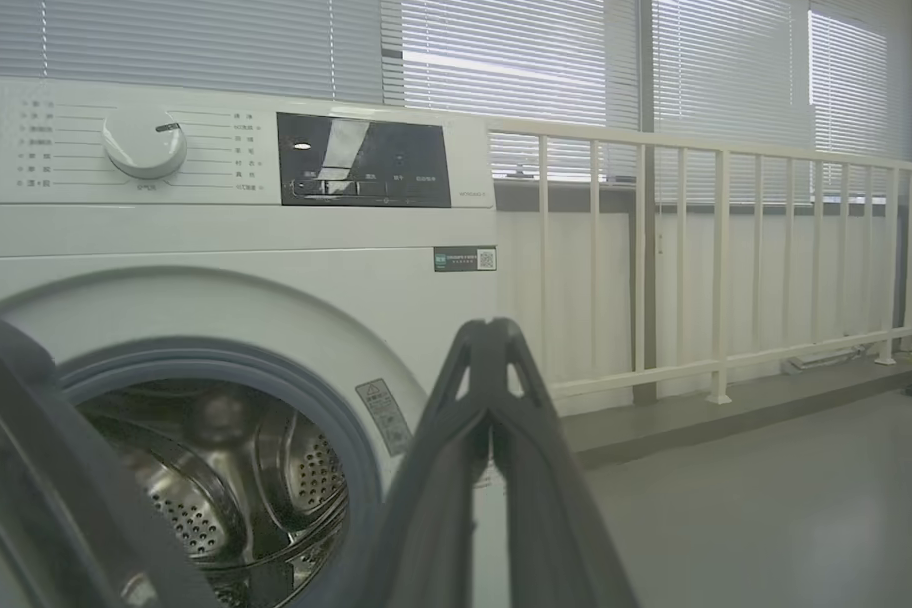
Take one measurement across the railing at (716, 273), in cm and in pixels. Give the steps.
Real size: about 83.1 cm
Endpoints: (713, 399), (720, 143)
Size in pixels = sqrt((720 - 713)^2 + (399 - 143)^2) = 256 px
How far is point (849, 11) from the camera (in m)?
1.95
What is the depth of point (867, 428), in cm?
148.9
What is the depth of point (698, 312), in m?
1.57
